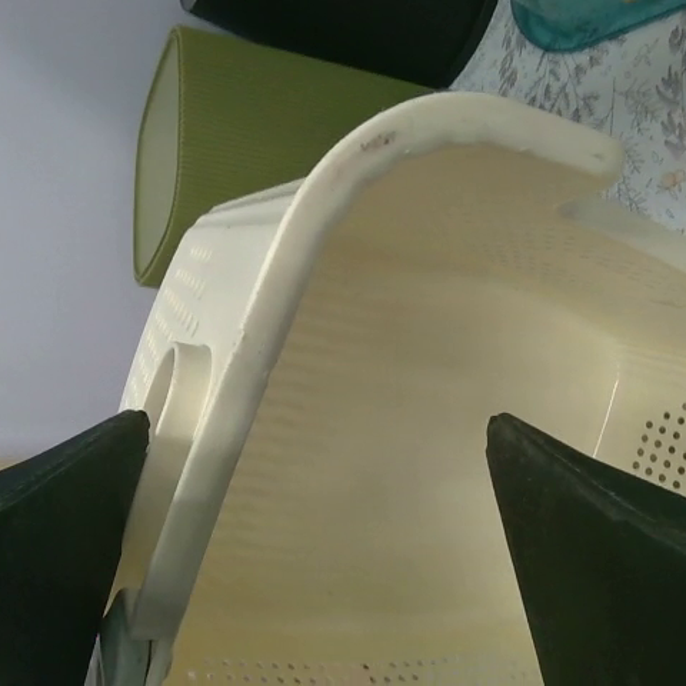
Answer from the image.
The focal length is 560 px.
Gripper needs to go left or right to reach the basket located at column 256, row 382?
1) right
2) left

2)

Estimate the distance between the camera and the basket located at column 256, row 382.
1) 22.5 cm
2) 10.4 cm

2)

